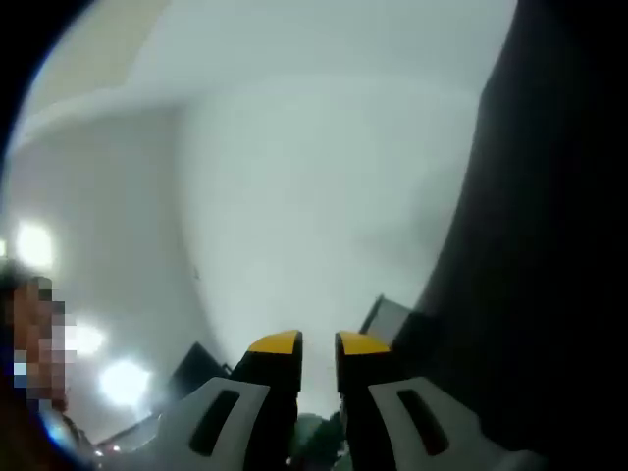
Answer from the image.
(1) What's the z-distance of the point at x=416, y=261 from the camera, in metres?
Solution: roughly 0.552 metres
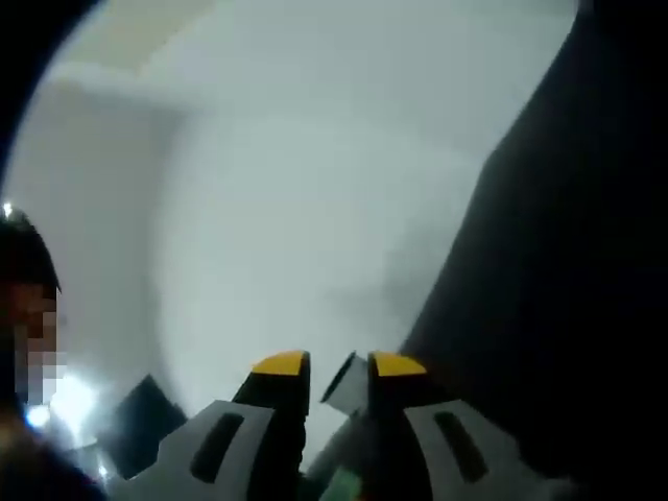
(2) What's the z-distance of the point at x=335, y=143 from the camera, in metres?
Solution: roughly 0.592 metres
